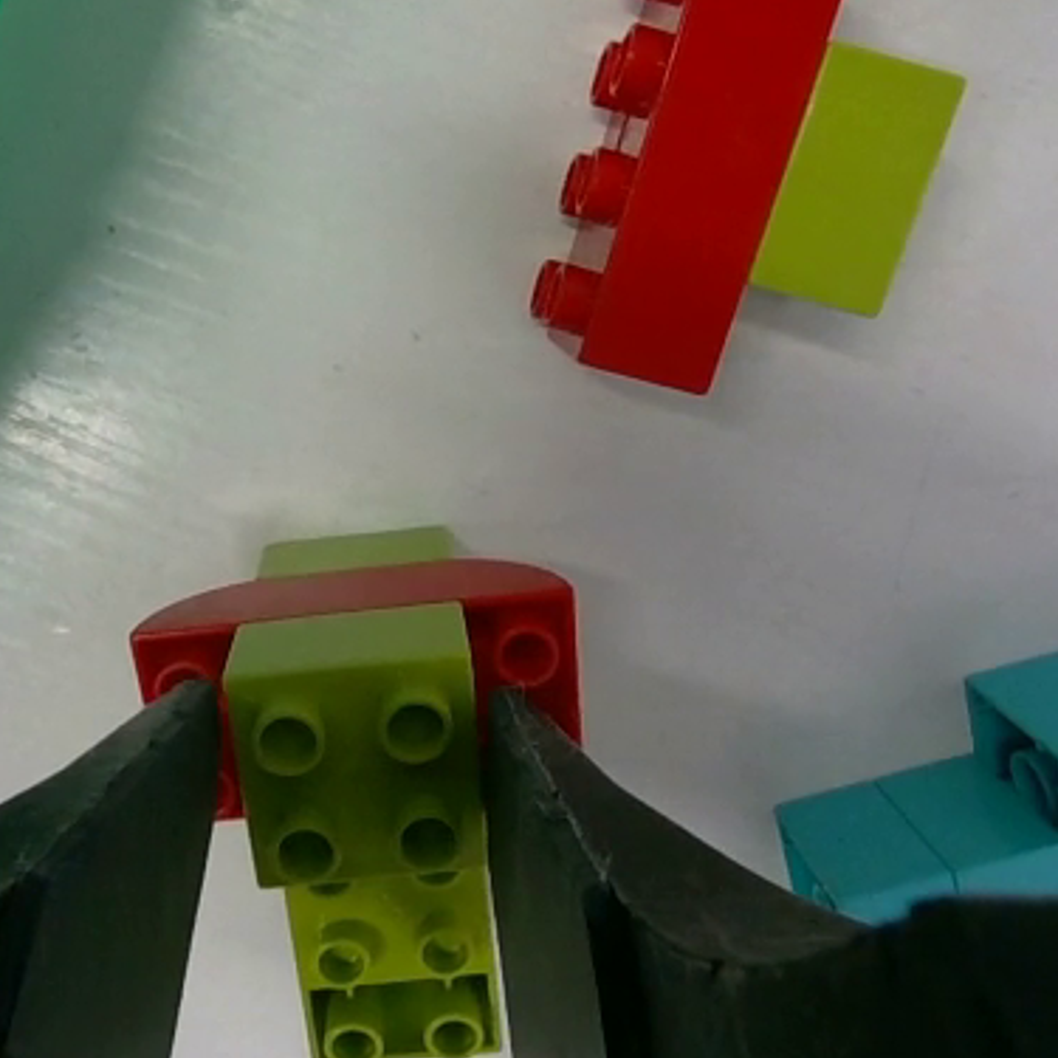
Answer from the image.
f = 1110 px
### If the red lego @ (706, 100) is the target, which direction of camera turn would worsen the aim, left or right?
Left

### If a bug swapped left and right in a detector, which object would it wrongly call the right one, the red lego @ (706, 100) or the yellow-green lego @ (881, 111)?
The red lego

